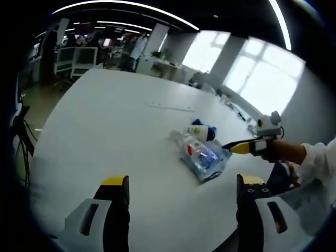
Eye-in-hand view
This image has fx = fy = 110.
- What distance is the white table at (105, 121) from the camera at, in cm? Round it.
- 31 cm.
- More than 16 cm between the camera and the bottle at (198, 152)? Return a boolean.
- True
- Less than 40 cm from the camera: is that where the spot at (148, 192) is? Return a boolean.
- True
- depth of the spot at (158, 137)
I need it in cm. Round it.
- 36 cm.
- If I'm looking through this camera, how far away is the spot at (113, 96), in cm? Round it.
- 44 cm.
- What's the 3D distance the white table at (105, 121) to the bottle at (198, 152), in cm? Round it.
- 31 cm.
